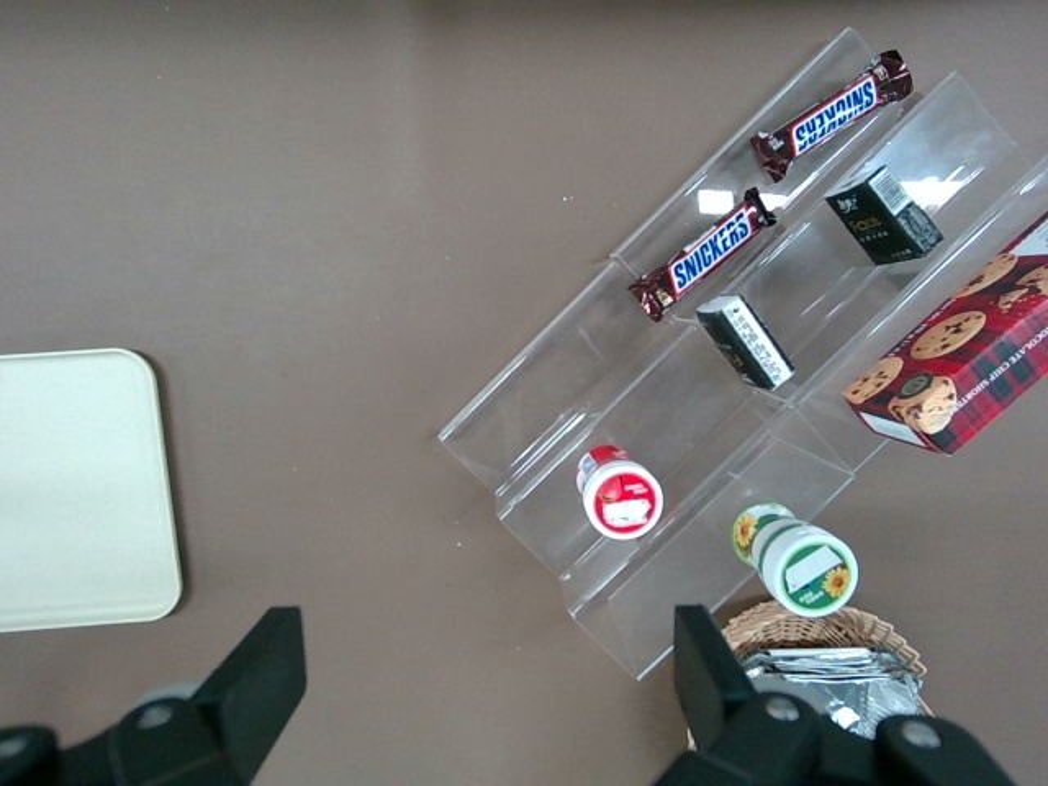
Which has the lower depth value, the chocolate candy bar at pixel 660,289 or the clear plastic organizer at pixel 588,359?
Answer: The chocolate candy bar is closer.
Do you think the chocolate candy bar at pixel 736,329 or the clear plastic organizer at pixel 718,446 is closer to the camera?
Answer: It's the chocolate candy bar.
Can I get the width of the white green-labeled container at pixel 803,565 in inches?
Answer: 1.9 inches
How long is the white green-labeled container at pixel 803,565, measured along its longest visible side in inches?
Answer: Around 3.4 inches, longest side.
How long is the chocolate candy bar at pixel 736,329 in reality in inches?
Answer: Around 3.0 inches long.
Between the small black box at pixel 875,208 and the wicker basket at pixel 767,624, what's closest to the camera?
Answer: Pretty sure it's the small black box.
